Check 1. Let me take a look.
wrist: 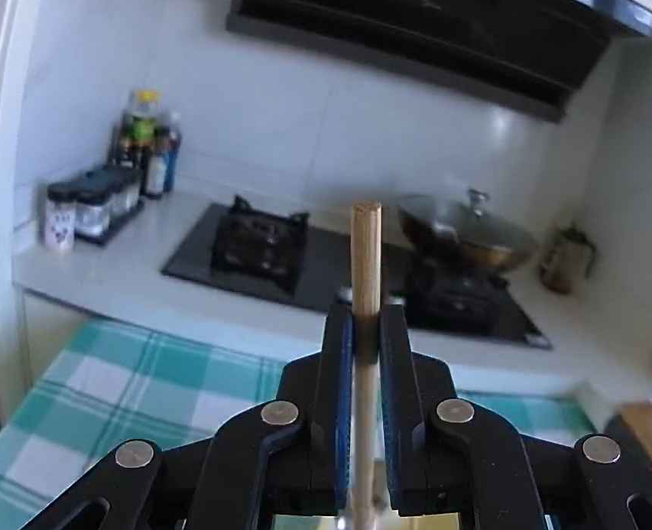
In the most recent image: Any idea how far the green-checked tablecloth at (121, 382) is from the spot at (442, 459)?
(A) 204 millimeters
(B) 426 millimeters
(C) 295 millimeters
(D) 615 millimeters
D
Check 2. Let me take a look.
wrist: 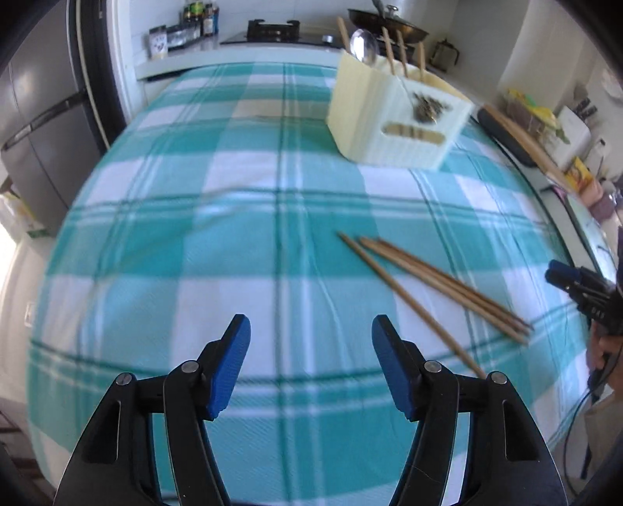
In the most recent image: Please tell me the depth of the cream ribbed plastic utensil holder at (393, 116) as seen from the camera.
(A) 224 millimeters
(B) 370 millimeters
A
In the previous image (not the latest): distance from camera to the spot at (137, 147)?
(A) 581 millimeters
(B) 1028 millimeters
B
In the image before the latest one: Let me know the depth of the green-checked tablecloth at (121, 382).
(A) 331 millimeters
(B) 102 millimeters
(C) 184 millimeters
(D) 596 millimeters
D
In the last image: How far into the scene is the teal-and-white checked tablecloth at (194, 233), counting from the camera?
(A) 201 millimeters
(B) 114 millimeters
A
